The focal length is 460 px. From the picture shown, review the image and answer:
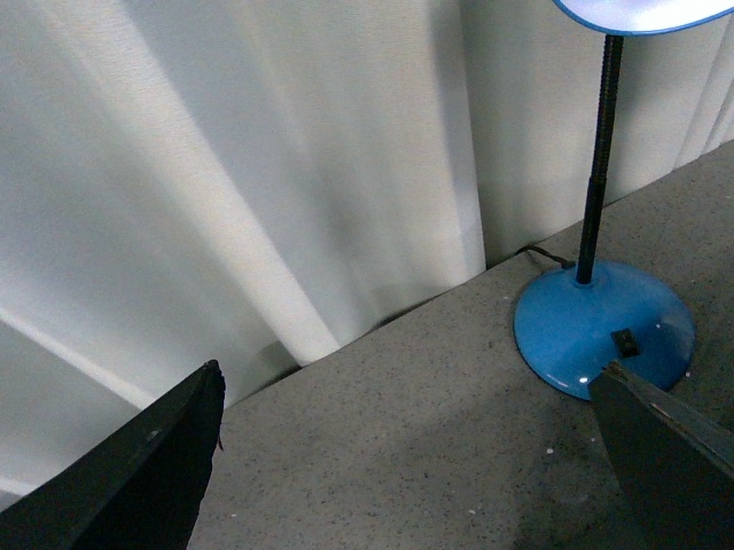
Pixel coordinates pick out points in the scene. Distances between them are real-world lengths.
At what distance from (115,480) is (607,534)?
0.341 metres

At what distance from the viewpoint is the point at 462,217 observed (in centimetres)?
40.0

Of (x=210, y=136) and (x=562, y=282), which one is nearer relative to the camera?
(x=210, y=136)

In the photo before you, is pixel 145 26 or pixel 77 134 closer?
pixel 145 26

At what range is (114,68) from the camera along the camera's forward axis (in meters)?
0.223

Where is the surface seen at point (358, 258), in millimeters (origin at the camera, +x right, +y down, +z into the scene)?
(-7, -22, 416)

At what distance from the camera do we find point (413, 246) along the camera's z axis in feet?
1.433

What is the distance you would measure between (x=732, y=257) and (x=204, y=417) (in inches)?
19.37

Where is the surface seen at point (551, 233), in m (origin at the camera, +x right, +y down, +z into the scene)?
(0.196, -0.052, 0.484)

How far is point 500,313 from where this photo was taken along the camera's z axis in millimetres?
437

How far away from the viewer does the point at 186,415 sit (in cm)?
7.9

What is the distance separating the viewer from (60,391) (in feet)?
1.268

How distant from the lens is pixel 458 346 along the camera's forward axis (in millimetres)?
426

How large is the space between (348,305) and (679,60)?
0.360 metres

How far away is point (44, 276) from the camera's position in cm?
29.3

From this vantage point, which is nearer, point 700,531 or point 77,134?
point 700,531

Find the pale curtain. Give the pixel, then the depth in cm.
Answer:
(229,149), 27.4 cm

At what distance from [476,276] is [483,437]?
16.9 cm
